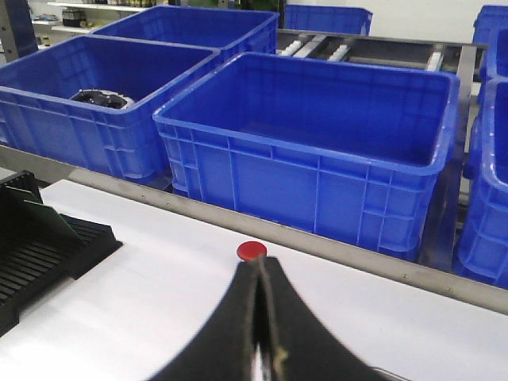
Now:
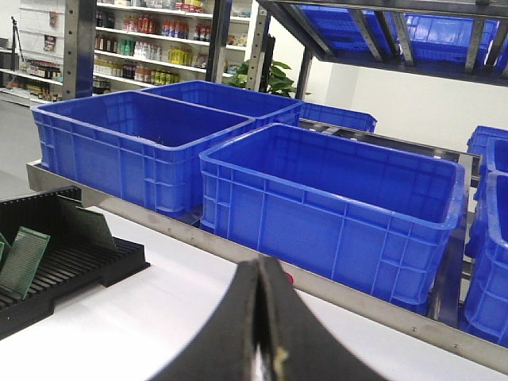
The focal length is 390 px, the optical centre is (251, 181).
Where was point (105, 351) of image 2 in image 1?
[74, 358]
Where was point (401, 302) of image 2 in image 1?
[389, 250]
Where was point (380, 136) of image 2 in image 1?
[373, 37]
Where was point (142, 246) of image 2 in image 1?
[109, 227]
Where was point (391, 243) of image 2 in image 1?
[372, 192]
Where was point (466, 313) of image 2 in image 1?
[460, 254]
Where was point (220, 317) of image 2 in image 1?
on the gripper
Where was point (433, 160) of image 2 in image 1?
[424, 74]
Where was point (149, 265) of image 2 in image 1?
[121, 244]
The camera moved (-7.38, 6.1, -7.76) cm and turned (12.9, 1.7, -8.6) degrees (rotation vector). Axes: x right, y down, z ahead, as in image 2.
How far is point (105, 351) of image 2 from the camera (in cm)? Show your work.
Same point in image 1: (74, 358)
Lens distortion: small
Without the rotation = (74, 358) rotated by (-12.9, -1.7, 8.6) degrees = (-1, 446)
Shift in x = -1 − 105 = -106 px
Pixels from centre = -1 − 251 = -252 px
Depth = (focal length × move right − pixels from centre × move ahead) / shift = (390 × (-7.38) − (-252) × (-7.76)) / (-106) = (-2878.2 − 1955.52) / (-106) = -4833.72 / (-106) = 45.6 cm
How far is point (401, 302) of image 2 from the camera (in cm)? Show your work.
Same point in image 1: (389, 250)
Lens distortion: small
Without the rotation = (389, 250) rotated by (-12.9, -1.7, 8.6) degrees = (366, 366)
Shift in y = 366 − 302 = 64 px
Pixels from centre = 366 − 181 = 185 px
Depth = (focal length × move down − pixels from centre × move ahead) / shift = (390 × 6.1 − 185 × (-7.76)) / 64 = (2379 − (-1435.6)) / 64 = 3814.6 / 64 = 59.6 cm
